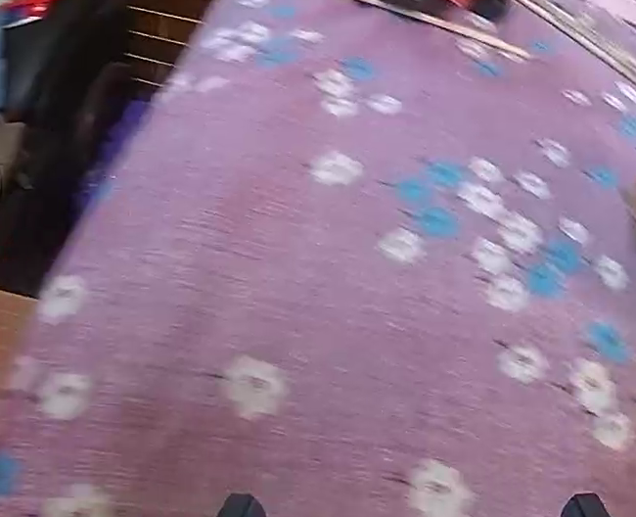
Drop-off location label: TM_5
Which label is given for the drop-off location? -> The drop-off location is labelled TM_5.
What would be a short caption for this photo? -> Pinkish-purple floral cloth, seen from above
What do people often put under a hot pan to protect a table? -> A trivet
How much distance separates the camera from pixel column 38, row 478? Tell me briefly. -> Depth: 7.1 inches.
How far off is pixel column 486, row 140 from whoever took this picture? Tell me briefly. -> About 14.3 inches.
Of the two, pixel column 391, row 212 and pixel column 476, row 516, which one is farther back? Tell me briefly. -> That would be pixel column 391, row 212.
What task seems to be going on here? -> Unclear; perhaps moving over a cloth-covered surface
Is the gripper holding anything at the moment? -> No, the gripper doesn't appear to be holding anything.
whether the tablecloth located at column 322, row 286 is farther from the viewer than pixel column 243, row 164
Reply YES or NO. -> NO
